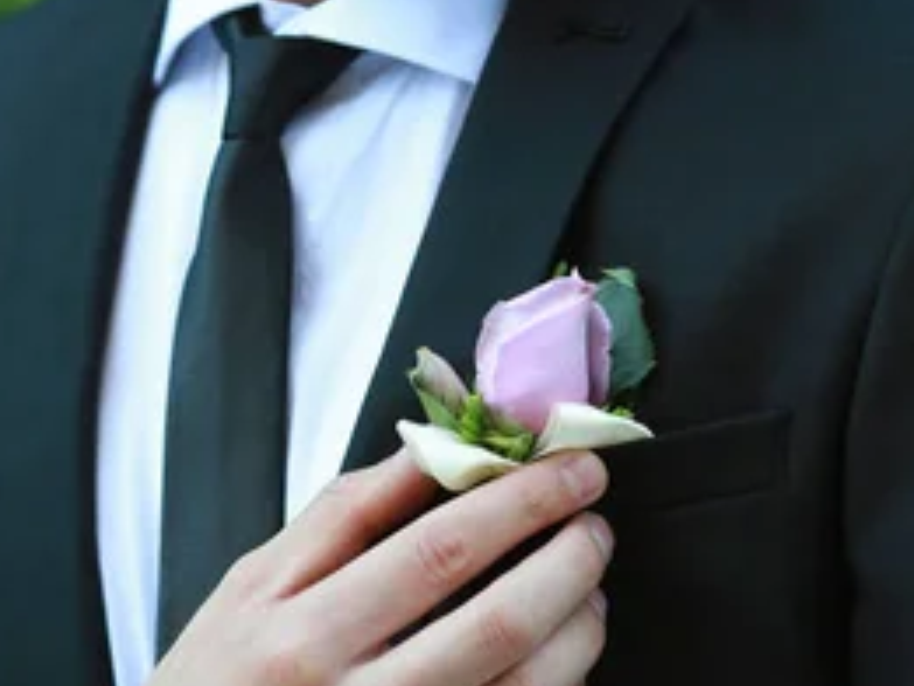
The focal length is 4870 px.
How wide does the tie knot measure?
Answer: 0.1 feet.
Say the depth of the tie knot.
(a) 8.9 feet (b) 17.8 feet (c) 35.4 feet (d) 4.5 feet
Answer: d
